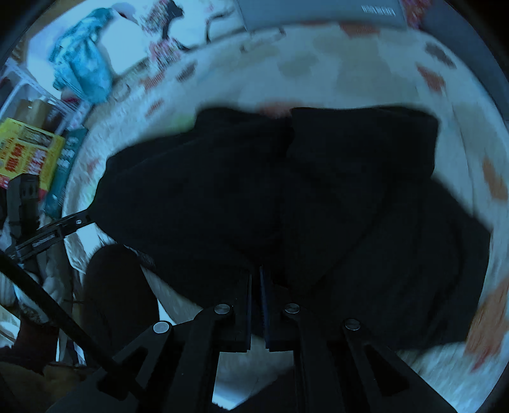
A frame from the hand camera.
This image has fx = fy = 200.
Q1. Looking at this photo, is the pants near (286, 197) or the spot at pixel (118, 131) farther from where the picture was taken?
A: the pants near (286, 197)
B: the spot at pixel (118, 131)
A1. B: the spot at pixel (118, 131)

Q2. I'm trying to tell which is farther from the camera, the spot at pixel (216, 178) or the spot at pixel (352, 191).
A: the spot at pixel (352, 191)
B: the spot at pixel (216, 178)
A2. B: the spot at pixel (216, 178)

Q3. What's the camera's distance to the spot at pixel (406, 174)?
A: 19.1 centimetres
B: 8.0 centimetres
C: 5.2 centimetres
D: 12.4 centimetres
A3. D: 12.4 centimetres

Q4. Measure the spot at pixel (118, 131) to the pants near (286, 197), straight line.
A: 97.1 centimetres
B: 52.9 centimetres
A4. B: 52.9 centimetres

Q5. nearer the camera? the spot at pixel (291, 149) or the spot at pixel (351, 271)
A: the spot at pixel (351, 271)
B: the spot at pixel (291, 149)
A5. A: the spot at pixel (351, 271)

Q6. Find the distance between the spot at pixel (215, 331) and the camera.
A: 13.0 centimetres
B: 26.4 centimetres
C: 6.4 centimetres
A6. C: 6.4 centimetres

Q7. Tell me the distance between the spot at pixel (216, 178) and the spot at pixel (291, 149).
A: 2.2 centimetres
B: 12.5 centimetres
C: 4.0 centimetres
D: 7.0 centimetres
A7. D: 7.0 centimetres

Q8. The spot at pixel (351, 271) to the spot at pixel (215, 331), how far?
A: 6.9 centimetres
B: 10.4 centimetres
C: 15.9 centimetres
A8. B: 10.4 centimetres

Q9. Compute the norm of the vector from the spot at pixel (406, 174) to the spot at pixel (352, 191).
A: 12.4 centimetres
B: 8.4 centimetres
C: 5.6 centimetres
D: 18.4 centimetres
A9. C: 5.6 centimetres

